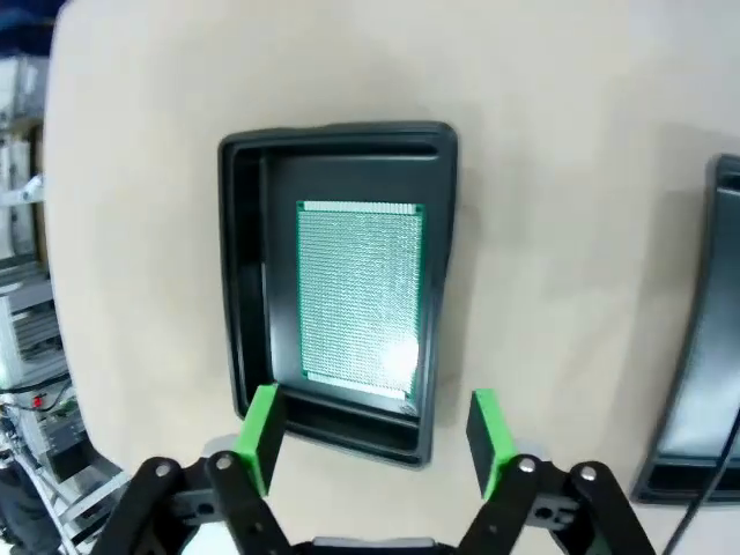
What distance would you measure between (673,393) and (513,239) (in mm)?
118

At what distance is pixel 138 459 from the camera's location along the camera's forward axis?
1.356 ft

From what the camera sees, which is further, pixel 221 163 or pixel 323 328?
pixel 323 328

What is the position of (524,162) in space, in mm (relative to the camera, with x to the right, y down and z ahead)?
(79, -64, 194)

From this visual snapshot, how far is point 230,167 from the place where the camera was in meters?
0.23

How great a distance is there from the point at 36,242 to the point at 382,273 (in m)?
1.74

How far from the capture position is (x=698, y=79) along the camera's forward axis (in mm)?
143

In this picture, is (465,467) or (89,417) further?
(89,417)

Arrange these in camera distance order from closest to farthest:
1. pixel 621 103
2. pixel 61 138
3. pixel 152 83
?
pixel 621 103
pixel 152 83
pixel 61 138

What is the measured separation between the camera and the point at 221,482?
0.318 ft

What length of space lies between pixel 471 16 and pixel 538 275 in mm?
144

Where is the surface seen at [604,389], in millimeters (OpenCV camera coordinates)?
(134, 57, 205)

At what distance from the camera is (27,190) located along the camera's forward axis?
963mm

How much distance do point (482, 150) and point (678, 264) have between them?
12.1 centimetres

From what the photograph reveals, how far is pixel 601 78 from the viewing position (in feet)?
0.55

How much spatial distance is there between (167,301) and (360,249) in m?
0.18

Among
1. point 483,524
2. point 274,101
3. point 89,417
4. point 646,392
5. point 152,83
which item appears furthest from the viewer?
point 89,417

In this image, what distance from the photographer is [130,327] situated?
35.1cm

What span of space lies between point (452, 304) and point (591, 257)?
0.266ft

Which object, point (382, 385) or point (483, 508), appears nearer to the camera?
point (483, 508)

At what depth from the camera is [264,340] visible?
278mm

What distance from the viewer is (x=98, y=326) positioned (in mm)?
377

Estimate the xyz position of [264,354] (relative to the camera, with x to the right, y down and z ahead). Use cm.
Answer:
(-7.3, 4.6, 28.0)
